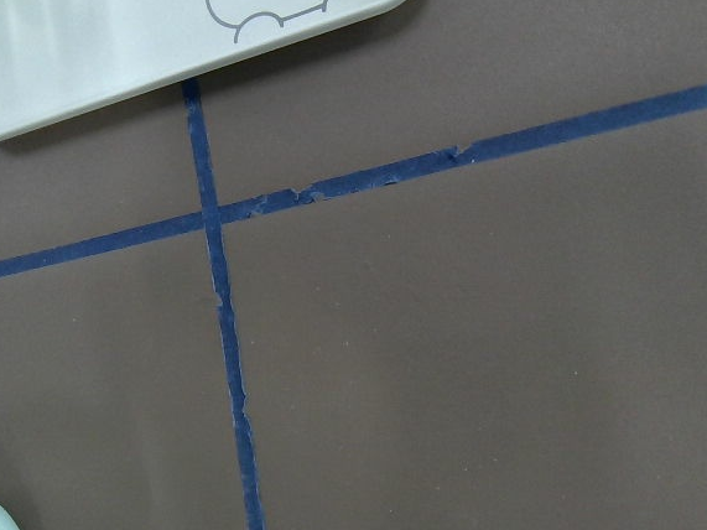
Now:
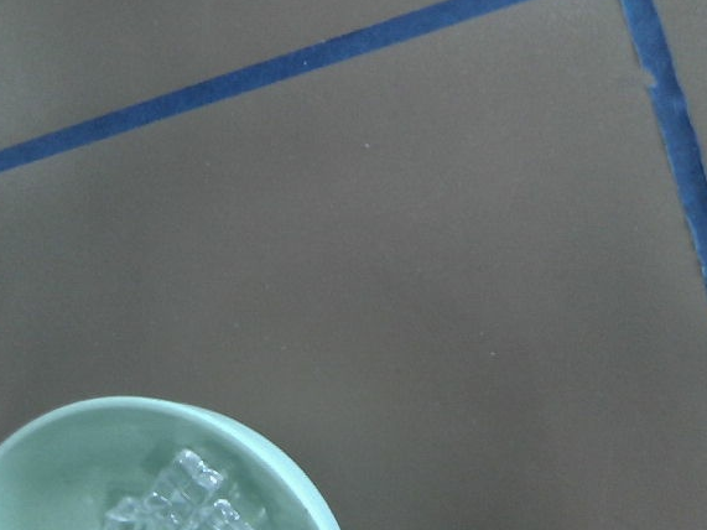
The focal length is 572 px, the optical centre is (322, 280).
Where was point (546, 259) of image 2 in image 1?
[158, 404]
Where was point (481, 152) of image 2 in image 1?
[130, 333]
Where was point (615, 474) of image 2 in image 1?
out of view
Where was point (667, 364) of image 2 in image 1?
[212, 477]
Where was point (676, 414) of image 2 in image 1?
[214, 507]
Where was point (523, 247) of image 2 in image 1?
[147, 395]
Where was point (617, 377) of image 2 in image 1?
[187, 481]
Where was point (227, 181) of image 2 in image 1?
[0, 330]
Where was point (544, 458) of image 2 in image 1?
[149, 524]
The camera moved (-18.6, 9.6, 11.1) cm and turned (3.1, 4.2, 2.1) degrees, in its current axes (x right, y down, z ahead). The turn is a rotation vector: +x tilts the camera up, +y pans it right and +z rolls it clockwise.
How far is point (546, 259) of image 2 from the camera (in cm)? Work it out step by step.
Match in image 1: (158, 404)
Lens distortion: small
With the camera's turn undone = (158, 404) rotated by (-3.1, -4.2, -2.1) degrees = (114, 447)
Parallax in x = 114 − 546 = -432 px
Pixels from centre = 114 − 322 = -208 px
Depth = (focal length × move right − pixels from centre × move ahead) ÷ parallax = (572 × (-18.6) − (-208) × 11.1) ÷ (-432) = (-10639.2 − (-2308.8)) ÷ (-432) = -8330.4 ÷ (-432) = 19.3 cm
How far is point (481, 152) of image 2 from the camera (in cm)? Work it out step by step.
Match in image 1: (130, 333)
Lens distortion: small
With the camera's turn undone = (130, 333) rotated by (-3.1, -4.2, -2.1) degrees = (83, 374)
Parallax in x = 83 − 481 = -398 px
Pixels from centre = 83 − 322 = -239 px
Depth = (focal length × move right − pixels from centre × move ahead) ÷ parallax = (572 × (-18.6) − (-239) × 11.1) ÷ (-398) = (-10639.2 − (-2652.9)) ÷ (-398) = -7986.3 ÷ (-398) = 20.1 cm
